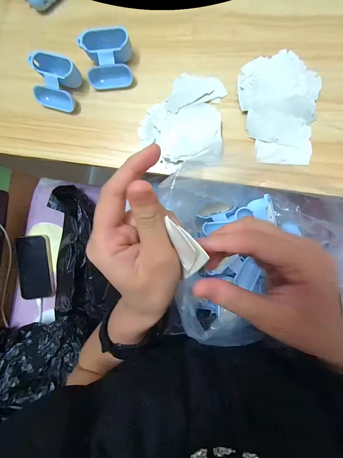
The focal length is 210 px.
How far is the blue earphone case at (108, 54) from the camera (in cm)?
28.9
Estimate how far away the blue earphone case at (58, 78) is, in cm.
30.7
